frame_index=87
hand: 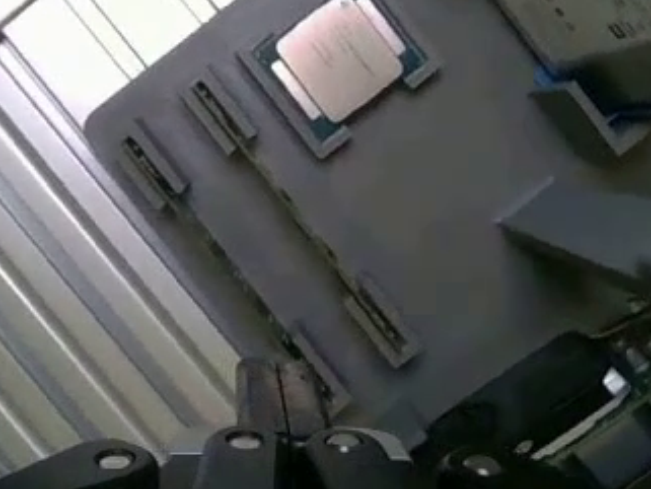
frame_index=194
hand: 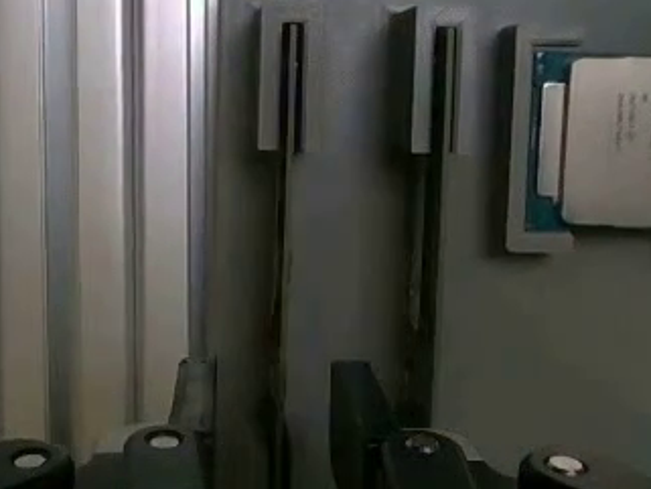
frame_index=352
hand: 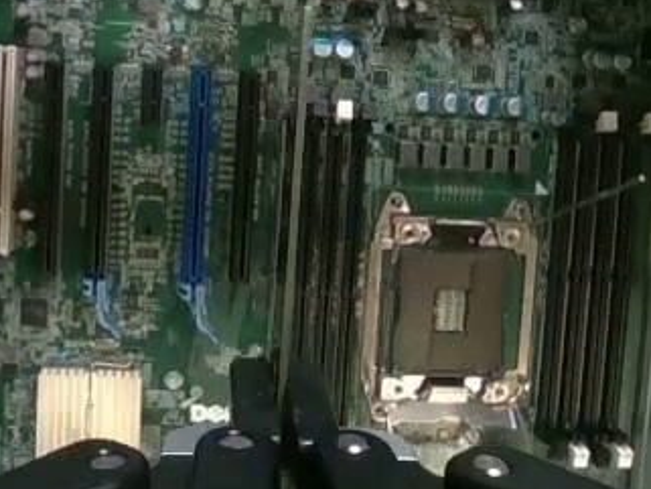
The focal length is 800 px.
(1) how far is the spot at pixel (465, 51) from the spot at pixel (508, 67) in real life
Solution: about 2.1 centimetres
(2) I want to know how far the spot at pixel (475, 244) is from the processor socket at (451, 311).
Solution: about 3.2 centimetres
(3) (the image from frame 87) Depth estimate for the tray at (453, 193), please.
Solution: about 34.9 centimetres
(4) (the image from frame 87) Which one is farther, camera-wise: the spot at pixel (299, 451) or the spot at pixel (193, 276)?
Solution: the spot at pixel (193, 276)
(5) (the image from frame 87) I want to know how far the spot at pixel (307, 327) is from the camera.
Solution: about 35.0 centimetres
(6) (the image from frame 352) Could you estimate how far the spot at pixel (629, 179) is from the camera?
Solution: about 37.7 centimetres
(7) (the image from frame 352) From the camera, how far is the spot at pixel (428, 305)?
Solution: about 37.0 centimetres
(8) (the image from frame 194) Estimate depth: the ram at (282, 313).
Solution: about 20.2 centimetres
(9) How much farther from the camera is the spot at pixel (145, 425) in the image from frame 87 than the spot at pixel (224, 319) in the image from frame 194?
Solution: 13.9 centimetres
